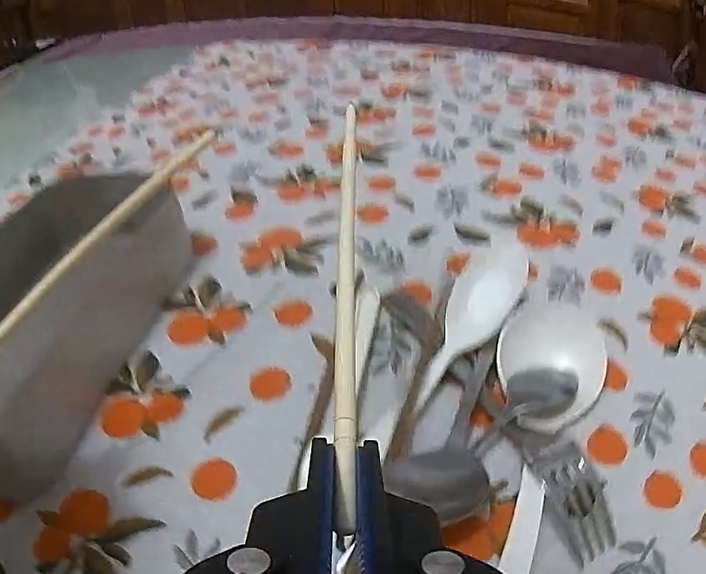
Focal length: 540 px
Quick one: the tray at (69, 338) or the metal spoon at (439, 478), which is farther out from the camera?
the tray
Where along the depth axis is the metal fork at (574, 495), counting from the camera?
about 200 mm
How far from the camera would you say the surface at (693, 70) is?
about 820 mm
